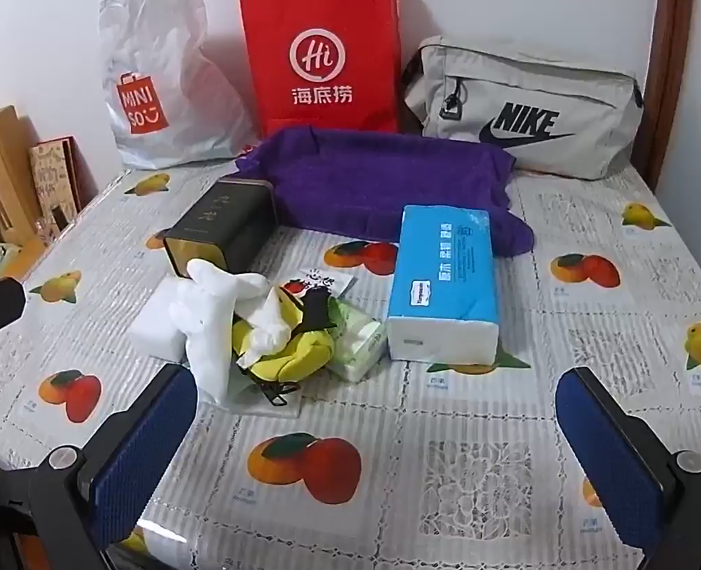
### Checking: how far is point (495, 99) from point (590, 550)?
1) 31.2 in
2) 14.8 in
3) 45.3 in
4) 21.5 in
4

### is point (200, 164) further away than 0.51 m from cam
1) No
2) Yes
2

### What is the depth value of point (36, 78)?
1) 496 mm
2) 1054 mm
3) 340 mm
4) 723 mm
4

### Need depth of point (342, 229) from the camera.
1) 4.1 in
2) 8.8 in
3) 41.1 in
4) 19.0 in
4

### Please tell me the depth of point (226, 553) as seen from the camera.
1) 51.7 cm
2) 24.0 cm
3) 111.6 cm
2

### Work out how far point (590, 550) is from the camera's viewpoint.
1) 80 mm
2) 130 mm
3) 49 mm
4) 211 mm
4

